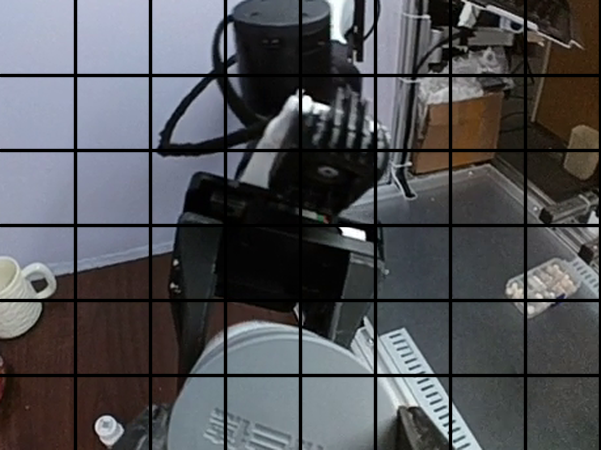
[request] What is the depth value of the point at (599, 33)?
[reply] I'd estimate 207.4 cm.
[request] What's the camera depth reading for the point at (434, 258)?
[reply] That's 68.5 cm.
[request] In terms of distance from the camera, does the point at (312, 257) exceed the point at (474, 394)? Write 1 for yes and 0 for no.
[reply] 0
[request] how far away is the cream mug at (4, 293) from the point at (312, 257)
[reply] It comes to 52.1 cm.
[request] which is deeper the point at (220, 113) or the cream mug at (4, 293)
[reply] The point at (220, 113), I'd say.
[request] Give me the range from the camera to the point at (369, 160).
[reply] The camera is 13.9 cm from the point at (369, 160).
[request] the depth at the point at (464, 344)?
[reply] It's 55.3 cm away.
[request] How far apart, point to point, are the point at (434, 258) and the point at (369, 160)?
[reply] 58.3 cm or so.
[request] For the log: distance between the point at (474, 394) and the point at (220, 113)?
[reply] Close to 54.2 cm.
